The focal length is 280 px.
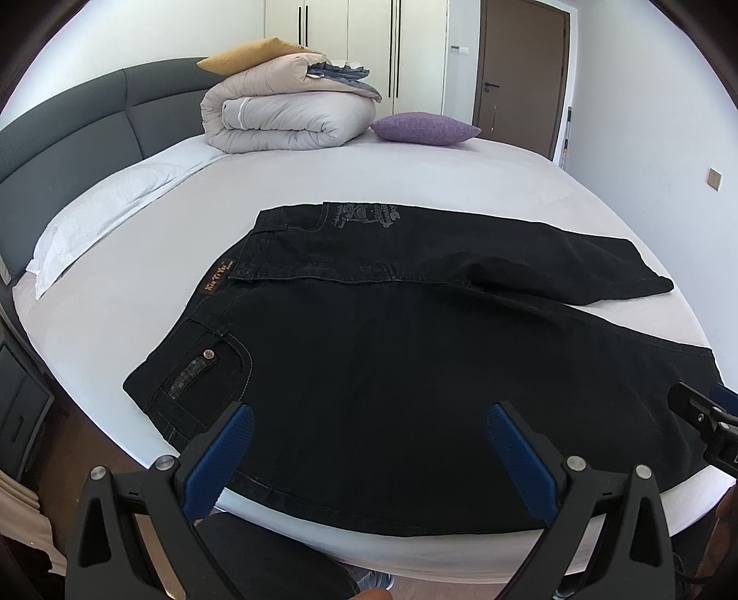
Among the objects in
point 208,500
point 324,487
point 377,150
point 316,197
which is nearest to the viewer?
point 208,500

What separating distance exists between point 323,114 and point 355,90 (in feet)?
0.828

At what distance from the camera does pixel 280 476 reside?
0.546ft

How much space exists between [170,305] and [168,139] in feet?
4.525

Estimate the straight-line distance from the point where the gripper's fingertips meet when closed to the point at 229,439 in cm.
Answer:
6.8

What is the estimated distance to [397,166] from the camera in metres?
0.713

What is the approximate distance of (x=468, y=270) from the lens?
30.4 centimetres

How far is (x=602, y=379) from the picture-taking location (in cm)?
21.5

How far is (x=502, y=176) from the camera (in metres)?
0.709

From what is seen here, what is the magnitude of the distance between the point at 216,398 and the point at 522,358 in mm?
275

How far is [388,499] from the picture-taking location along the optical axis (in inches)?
6.27

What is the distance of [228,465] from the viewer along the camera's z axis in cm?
8.1

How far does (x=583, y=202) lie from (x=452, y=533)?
91.3 centimetres

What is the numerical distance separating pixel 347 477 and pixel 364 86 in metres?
1.339

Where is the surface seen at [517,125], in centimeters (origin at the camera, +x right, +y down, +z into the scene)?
(136.8, -179.5, 190.2)

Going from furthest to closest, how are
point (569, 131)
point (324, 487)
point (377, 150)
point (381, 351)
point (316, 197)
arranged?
point (569, 131), point (377, 150), point (316, 197), point (381, 351), point (324, 487)

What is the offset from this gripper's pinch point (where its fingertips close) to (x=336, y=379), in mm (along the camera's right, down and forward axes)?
(-27, 14, 95)

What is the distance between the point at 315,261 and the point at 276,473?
0.810 feet

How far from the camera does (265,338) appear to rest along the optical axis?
248 mm

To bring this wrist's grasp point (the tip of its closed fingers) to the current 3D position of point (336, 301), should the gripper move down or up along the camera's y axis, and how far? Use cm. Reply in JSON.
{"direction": "up", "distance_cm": 5.3}

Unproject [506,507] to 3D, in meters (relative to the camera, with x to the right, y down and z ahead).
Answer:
(0.095, 0.130, 0.147)

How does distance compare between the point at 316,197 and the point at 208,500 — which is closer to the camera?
the point at 208,500

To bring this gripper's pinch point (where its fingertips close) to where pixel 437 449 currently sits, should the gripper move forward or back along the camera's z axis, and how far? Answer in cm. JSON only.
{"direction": "forward", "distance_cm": 5.4}

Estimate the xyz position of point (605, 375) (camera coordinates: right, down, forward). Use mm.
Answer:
(249, 60, 217)

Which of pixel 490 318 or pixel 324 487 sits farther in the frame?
pixel 490 318

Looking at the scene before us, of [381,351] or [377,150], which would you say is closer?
[381,351]

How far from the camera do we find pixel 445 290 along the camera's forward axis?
0.972ft
